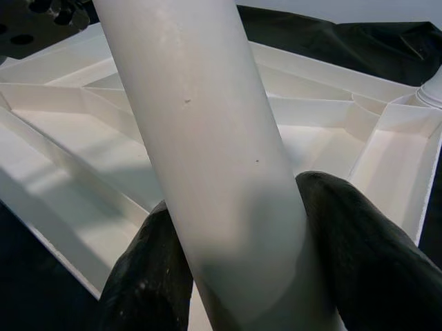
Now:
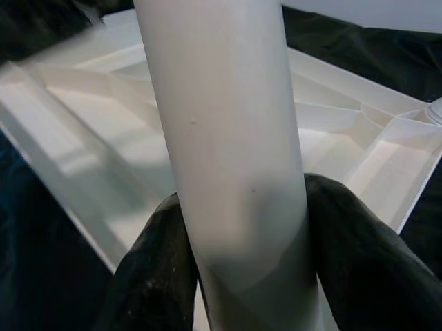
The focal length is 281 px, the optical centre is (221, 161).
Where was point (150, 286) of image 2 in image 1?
on the gripper
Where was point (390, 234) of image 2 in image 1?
on the gripper
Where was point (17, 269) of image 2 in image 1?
out of view
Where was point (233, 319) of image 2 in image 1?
out of view
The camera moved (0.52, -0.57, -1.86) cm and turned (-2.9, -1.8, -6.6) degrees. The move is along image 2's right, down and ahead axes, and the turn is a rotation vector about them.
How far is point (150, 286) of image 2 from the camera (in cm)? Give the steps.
Match in image 1: it moves with the camera, so can't triangulate
Depth by eye ~ 5.8 cm
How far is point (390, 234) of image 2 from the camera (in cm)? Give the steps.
Match in image 1: it moves with the camera, so can't triangulate
Depth by eye ~ 6.1 cm
